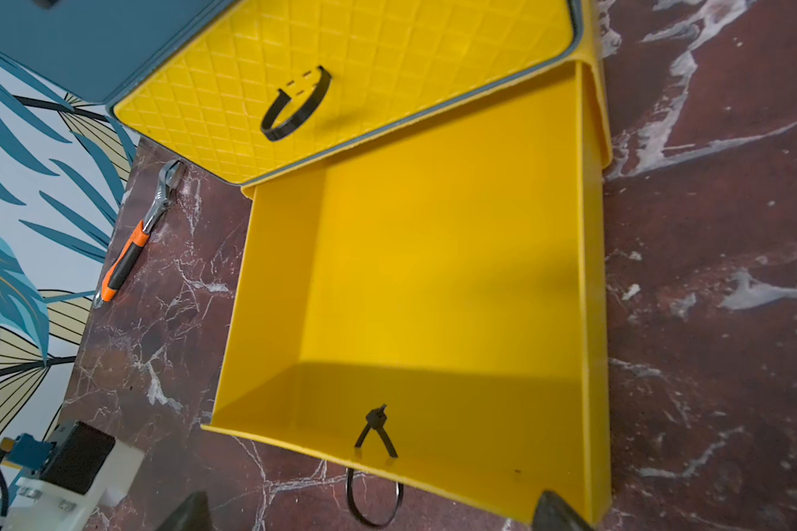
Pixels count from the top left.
Seen from the camera, would moving leftward make the gripper's sideways miss of the white bracket at pixel (58, 505) worse?
No.
In the camera's view, would moving the gripper a little to the right bring it sideways nearer to the blue connector at pixel (27, 448)?
No.
